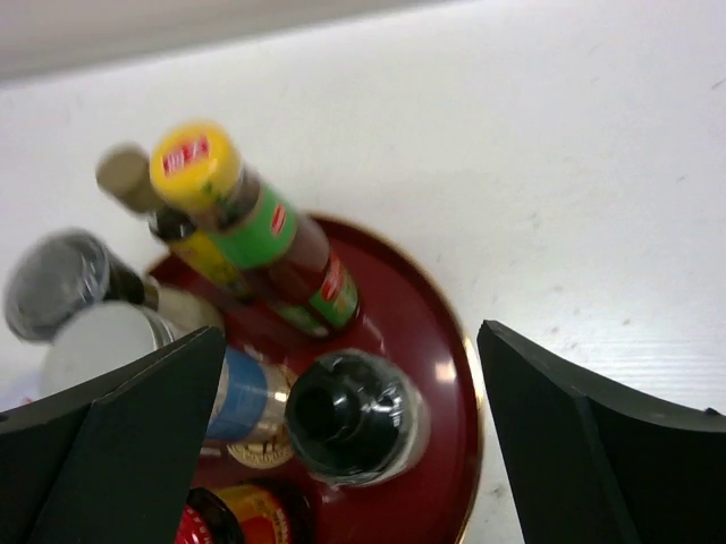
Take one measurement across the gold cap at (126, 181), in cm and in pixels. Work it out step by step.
Physical size ≈ 3.3 cm
Edge pixels: (114, 148), (137, 212)
Size in the image = √((137 - 114)² + (212 - 148)²) = 68 px
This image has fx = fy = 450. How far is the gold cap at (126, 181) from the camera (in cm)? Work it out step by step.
Depth = focal length × physical size / size in the image = 450 × 3.3 / 68 = 21.8 cm
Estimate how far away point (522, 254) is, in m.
0.318
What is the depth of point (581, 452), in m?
0.079
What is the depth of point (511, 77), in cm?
37.2
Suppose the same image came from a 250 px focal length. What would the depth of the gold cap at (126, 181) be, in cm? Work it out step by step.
Depth = focal length × physical size / size in the image = 250 × 3.3 / 68 = 12.1 cm
